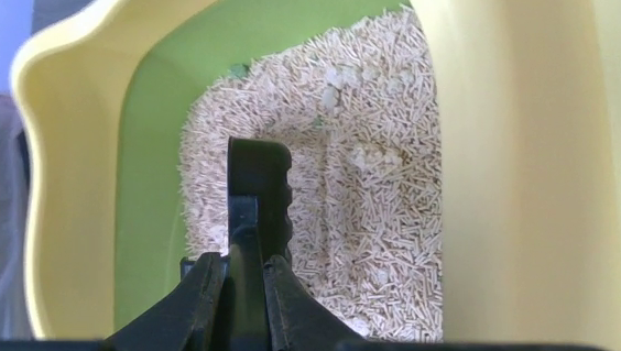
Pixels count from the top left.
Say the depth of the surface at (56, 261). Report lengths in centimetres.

24.3

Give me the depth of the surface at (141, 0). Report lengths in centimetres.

19.7

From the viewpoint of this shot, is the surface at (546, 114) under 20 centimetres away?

Yes

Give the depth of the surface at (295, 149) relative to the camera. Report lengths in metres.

0.283

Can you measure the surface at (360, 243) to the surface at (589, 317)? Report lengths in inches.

5.3

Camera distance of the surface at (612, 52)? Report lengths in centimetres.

14.4

